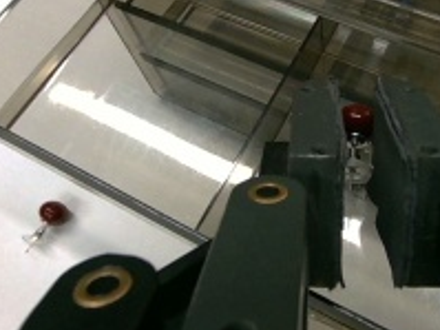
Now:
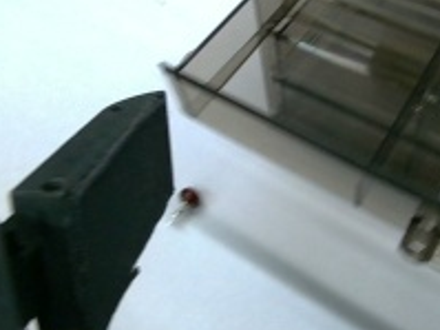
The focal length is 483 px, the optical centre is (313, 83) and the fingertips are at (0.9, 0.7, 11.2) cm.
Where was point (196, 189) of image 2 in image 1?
[61, 202]
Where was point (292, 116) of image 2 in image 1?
[184, 98]
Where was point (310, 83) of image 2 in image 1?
[191, 62]
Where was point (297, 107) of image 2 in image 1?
[184, 89]
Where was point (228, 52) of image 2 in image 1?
[34, 50]
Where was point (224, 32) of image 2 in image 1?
[11, 23]
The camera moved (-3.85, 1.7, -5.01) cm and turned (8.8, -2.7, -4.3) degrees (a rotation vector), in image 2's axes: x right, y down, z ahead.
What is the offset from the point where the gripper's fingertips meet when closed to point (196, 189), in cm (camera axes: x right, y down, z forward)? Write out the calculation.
Same point in image 1: (61, 202)
Lens distortion: small
Without the rotation = (61, 202) rotated by (-8.8, 2.7, 4.3) degrees = (67, 261)
Parallax in x = 67 − 196 = -129 px
Pixels from centre = 67 − 313 = -246 px
Depth = (focal length × move right − pixels from centre × move ahead) ÷ parallax = (483 × (-3.85) − (-246) × (-5.01)) ÷ (-129) = (-1859.55 − 1232.46) ÷ (-129) = -3092.01 ÷ (-129) = 24.0 cm
Right of the camera = (x − centre x) × depth ÷ focal length = (196 − 313) × 24.0 ÷ 483 = -5.8 cm
Down from the camera = (y − centre y) × depth ÷ focal length = (189 − 83) × 24.0 ÷ 483 = 5.3 cm
Offset = (right, down, depth) − fingertips = (-5.8, 5.3, 24.0) − (0.9, 0.7, 11.2) = (-6.7, 4.6, 12.8) cm
Would closing now pinch that exact spot? no
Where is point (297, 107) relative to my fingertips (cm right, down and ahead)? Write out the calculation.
Same point in image 1: (184, 89)
Lens distortion: small
Without the rotation = (184, 89) rotated by (-8.8, 2.7, 4.3) degrees = (204, 154)
Parallax in x = 204 − 297 = -93 px
Pixels from centre = 204 − 313 = -109 px
Depth = (focal length × move right − pixels from centre × move ahead) ÷ parallax = (483 × (-3.85) − (-109) × (-5.01)) ÷ (-93) = (-1859.55 − 546.09) ÷ (-93) = -2405.64 ÷ (-93) = 25.9 cm
Right of the camera = (x − centre x) × depth ÷ focal length = (297 − 313) × 25.9 ÷ 483 = -0.9 cm
Down from the camera = (y − centre y) × depth ÷ focal length = (107 − 83) × 25.9 ÷ 483 = 1.3 cm
Offset = (right, down, depth) − fingertips = (-0.9, 1.3, 25.9) − (0.9, 0.7, 11.2) = (-1.8, 0.6, 14.7) cm
Would closing now pinch that exact spot? no
